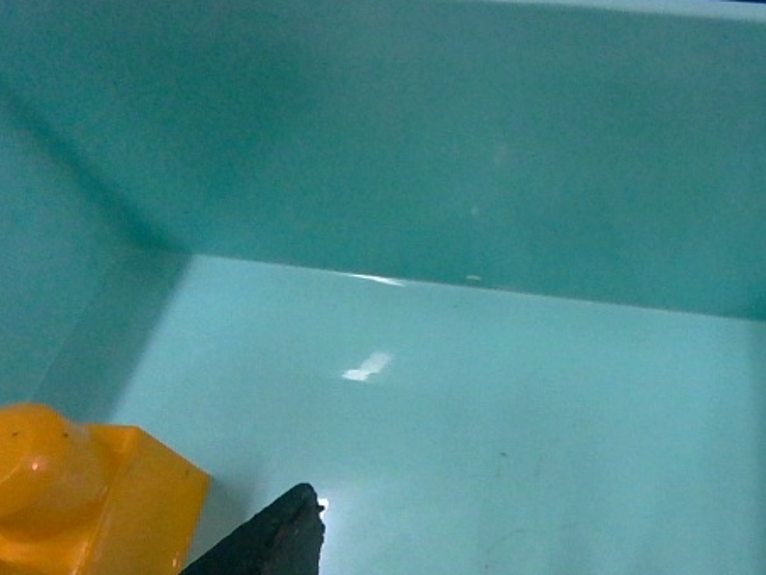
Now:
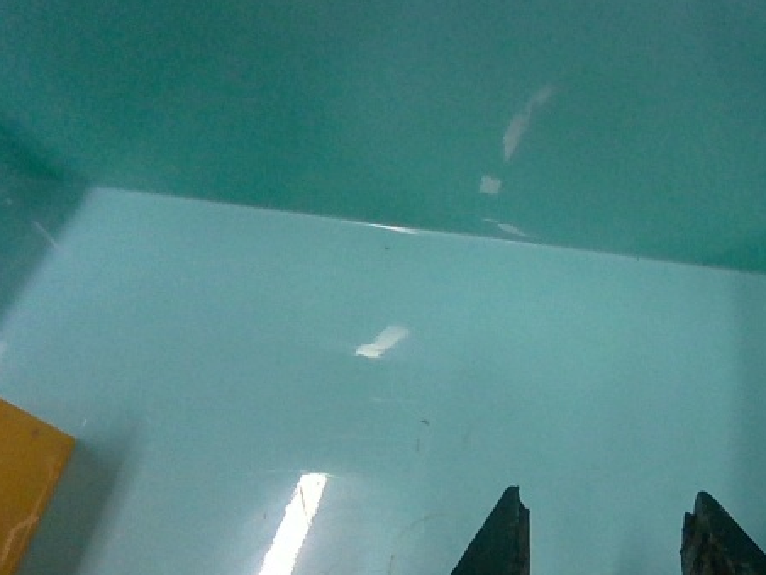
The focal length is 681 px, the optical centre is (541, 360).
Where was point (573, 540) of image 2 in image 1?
[633, 546]
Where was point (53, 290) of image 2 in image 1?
[169, 347]
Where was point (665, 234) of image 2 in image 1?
[692, 290]
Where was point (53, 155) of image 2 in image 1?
[163, 230]
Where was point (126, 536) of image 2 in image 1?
hidden
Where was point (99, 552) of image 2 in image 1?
hidden
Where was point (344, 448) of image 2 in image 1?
[437, 477]
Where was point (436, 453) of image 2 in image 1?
[514, 479]
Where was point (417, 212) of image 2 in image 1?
[482, 274]
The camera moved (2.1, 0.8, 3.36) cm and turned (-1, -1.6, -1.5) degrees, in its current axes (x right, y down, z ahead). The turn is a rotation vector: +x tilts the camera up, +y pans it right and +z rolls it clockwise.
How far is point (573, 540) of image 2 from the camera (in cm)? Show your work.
Match in image 1: (633, 546)
Lens distortion: small
Without the rotation = (633, 546) rotated by (1, 1.6, 1.5) degrees = (647, 537)
Disparity in x = 647 - 573 = 74 px
Pixels from centre = 647 - 541 = 106 px
Depth = (focal length * move right - pixels from centre * move ahead) / disparity = (681 * 2.1 - 106 * 3.36) / 74 = (1430.1 - 356.16) / 74 = 1073.94 / 74 = 14.5 cm
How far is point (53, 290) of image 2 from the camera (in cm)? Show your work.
Match in image 1: (169, 347)
Lens distortion: small
Without the rotation = (169, 347) rotated by (1, 1.6, 1.5) degrees = (194, 326)
Disparity in x = 194 - 53 = 141 px
Pixels from centre = 194 - 541 = -347 px
Depth = (focal length * move right - pixels from centre * move ahead) / disparity = (681 * 2.1 - (-347) * 3.36) / 141 = (1430.1 - (-1165.92)) / 141 = 2596.02 / 141 = 18.4 cm
